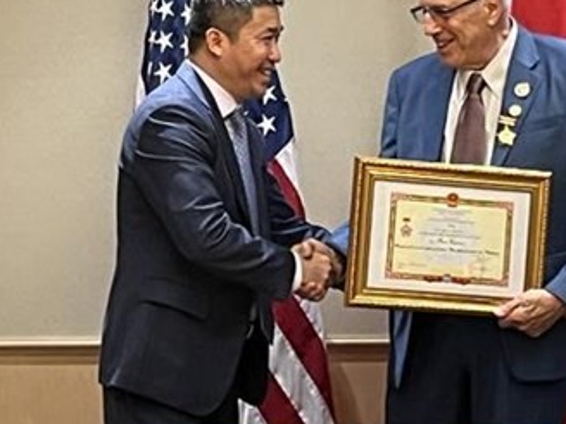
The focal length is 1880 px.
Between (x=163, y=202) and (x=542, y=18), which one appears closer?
(x=163, y=202)

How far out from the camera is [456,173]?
416 centimetres

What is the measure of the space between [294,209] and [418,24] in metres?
0.65

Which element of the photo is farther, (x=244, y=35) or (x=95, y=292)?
(x=95, y=292)

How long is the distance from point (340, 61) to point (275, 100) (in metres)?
0.25

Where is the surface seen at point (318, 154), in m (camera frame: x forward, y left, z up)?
(5.00, -0.09, 0.15)

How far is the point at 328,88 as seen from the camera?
499 cm

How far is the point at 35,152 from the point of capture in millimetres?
4990

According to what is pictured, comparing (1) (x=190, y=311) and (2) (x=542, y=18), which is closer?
(1) (x=190, y=311)

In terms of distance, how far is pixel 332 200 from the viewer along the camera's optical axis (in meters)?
5.00

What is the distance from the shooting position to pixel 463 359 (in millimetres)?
4246

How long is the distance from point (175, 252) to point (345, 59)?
1117mm

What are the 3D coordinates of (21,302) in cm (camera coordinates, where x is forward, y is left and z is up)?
(502, 70, -24)

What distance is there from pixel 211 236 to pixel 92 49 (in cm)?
119

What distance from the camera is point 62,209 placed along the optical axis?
16.4 ft

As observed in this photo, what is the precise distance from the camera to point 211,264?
398cm

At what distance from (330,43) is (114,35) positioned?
57 centimetres

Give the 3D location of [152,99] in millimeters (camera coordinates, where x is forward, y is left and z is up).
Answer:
(4074, 283, 245)

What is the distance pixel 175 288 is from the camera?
13.3 ft

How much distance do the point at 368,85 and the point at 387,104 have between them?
20.0 inches

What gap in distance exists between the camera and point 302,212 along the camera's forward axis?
4.91m
